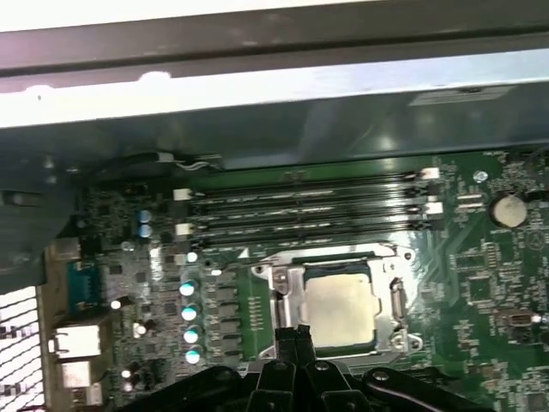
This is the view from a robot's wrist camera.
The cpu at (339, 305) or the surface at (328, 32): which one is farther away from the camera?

cpu at (339, 305)

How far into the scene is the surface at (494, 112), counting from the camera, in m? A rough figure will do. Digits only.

0.13

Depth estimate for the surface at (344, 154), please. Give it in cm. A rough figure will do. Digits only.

20

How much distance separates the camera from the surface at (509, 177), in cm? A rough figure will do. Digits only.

22

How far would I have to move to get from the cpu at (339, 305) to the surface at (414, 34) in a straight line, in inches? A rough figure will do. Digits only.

7

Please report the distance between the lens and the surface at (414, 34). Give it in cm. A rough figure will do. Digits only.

7

